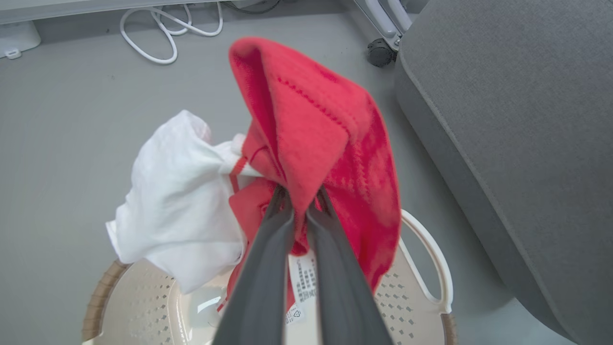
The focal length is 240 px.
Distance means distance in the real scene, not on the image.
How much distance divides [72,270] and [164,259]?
0.281 metres

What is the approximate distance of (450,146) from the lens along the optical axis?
1.261 feet

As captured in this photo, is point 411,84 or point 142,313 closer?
point 142,313

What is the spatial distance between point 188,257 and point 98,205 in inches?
11.58

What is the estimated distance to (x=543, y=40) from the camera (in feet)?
0.810

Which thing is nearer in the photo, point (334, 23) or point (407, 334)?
point (407, 334)

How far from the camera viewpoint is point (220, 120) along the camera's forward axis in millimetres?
416

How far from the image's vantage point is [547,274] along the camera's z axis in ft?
0.955

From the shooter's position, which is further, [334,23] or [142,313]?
[334,23]

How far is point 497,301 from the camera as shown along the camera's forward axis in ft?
1.322

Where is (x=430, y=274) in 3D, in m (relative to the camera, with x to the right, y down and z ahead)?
(0.212, 0.188, 0.396)

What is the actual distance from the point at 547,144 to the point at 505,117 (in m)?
0.056

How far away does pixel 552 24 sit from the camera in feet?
0.782

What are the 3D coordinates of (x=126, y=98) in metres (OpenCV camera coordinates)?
(-0.308, -0.113, 0.386)

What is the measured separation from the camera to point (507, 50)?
27.8 cm

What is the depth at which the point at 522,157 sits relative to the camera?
0.291 metres

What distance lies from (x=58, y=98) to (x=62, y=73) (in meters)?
0.054

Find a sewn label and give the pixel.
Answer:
(302,280)
